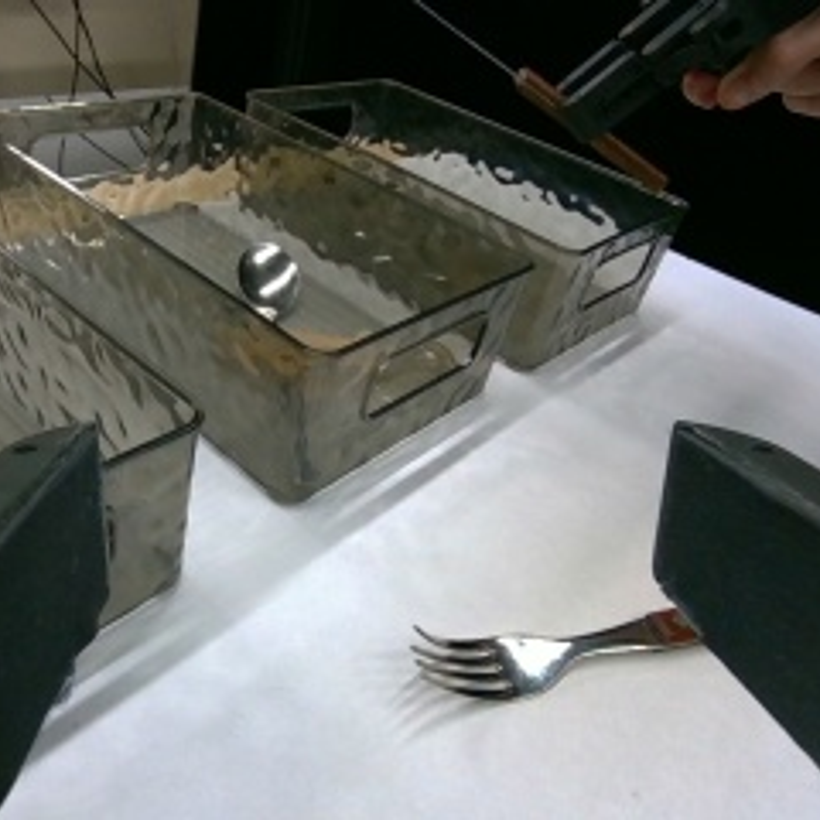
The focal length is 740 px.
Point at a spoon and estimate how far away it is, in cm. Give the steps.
Location: (268, 264)
Opposite edges: (244, 254), (292, 302)
Size in the image = sqrt((292 - 244)^2 + (302 - 254)^2) = 68 px
Actual size: about 3.8 cm
Distance from the camera = focal length * actual size / size in the image = 740 * 3.8 / 68 = 41.4 cm
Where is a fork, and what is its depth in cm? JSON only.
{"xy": [503, 667], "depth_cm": 25.9}
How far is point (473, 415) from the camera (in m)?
0.378
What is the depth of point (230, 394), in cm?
29.9
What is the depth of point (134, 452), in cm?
20.4
